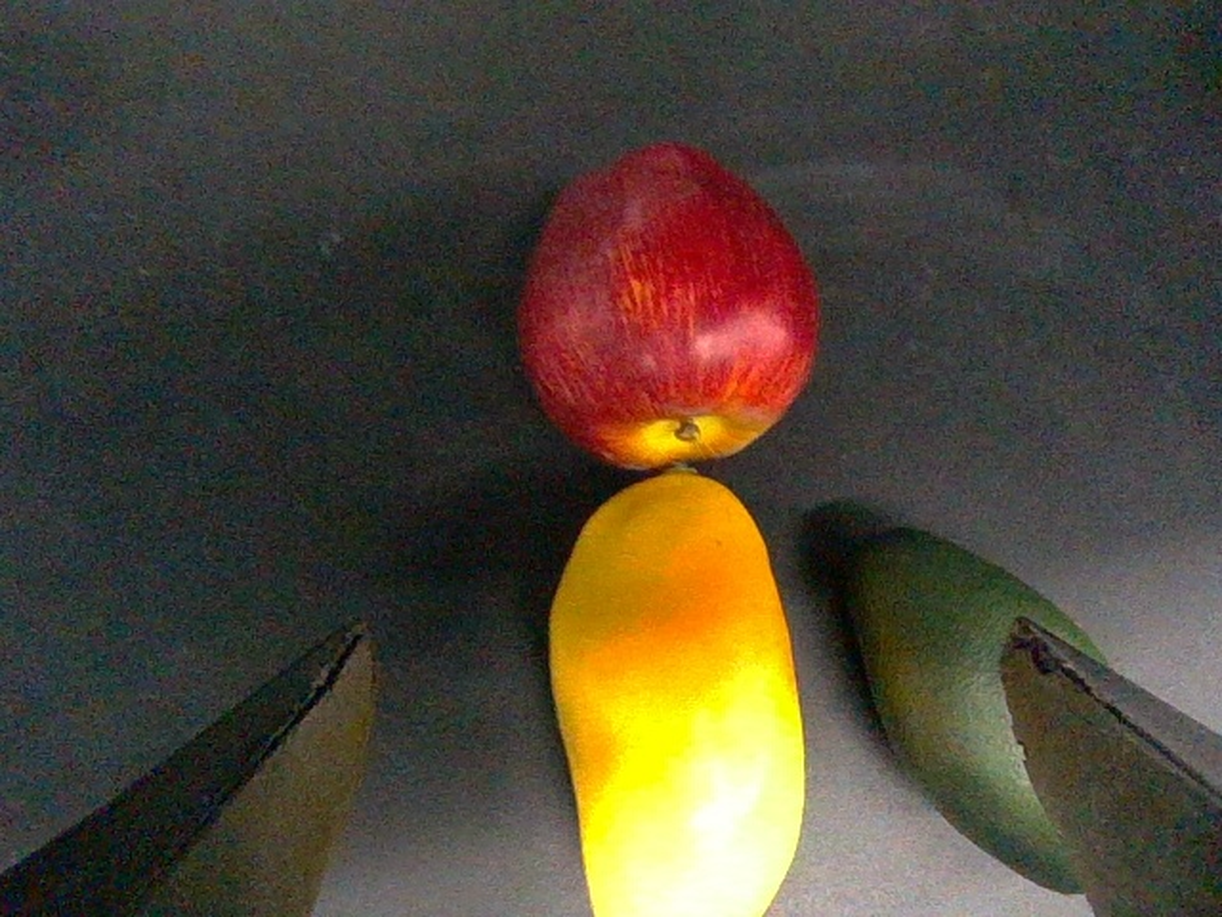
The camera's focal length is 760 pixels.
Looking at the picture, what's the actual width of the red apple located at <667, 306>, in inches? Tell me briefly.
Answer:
Approximately 2.9 inches.
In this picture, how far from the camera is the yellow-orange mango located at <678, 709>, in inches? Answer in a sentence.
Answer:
I'd estimate 6.5 inches.
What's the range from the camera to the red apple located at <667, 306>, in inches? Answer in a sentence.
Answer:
It's about 6.7 inches away.
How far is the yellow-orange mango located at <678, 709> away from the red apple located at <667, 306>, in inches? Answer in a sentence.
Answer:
It comes to 3.5 inches.
